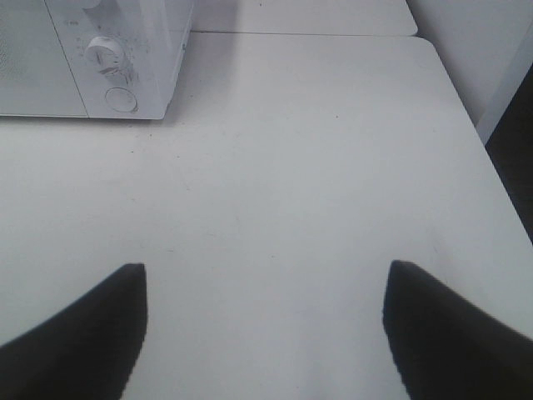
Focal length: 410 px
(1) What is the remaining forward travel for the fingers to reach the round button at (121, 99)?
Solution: 398mm
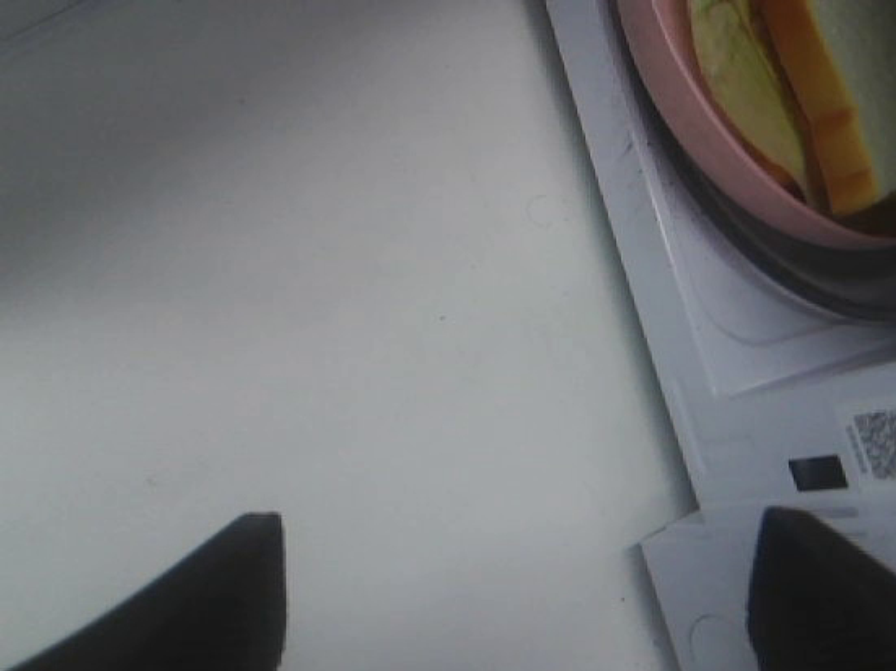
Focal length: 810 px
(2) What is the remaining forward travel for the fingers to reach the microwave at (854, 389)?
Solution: 116mm
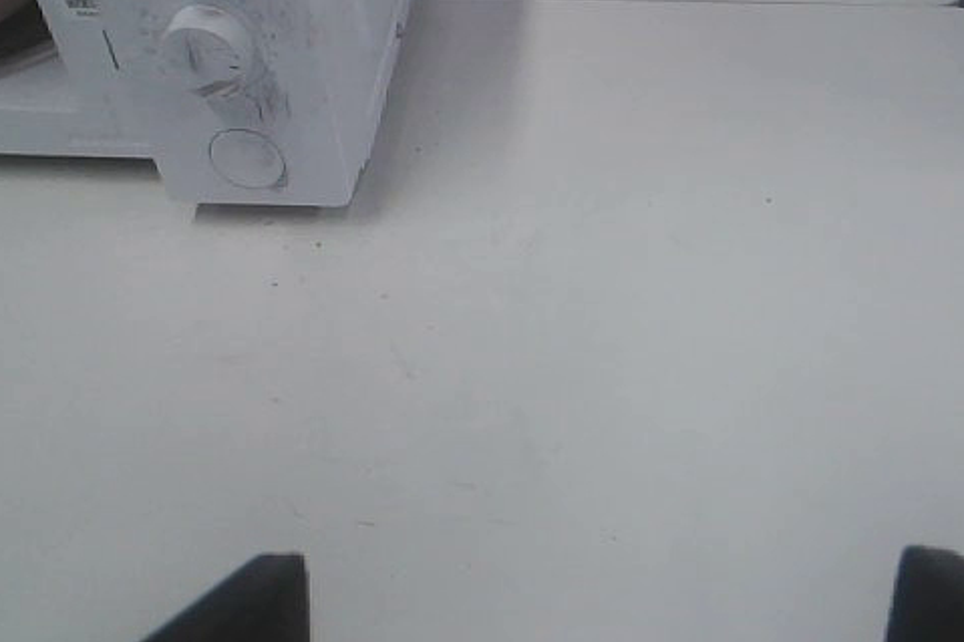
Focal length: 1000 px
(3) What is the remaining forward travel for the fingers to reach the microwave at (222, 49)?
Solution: 352mm
